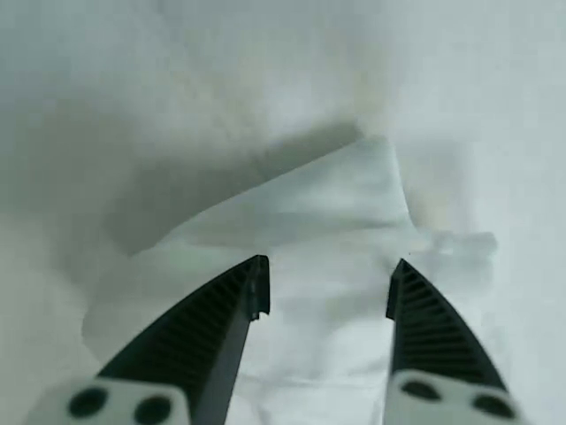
Along the camera's viewing axis, pixel x=447, y=249 is 0.17m out.
The image puts pixel x=205, y=407 at a depth of 0.08m.
Pixel x=487, y=402 appears at a camera distance of 0.07m.
Pixel x=17, y=88 appears at a camera distance of 0.14m.
Of pixel x=83, y=133 and pixel x=193, y=305, the shallower in depth is pixel x=193, y=305.
